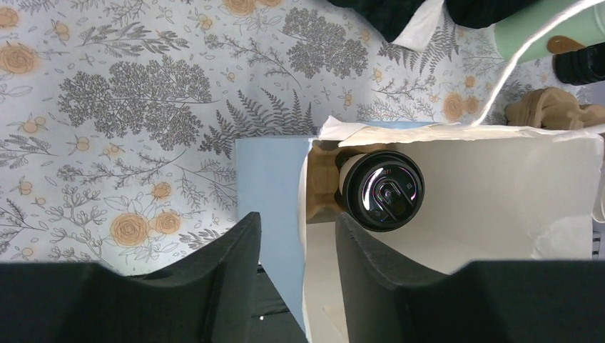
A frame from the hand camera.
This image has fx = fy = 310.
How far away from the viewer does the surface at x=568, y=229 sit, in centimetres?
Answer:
22.6 cm from the camera.
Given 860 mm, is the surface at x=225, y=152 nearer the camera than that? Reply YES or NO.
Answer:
YES
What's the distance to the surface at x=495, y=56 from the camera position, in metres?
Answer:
0.531 m from the camera.
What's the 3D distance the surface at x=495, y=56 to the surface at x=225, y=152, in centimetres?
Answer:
It's about 49.1 cm.
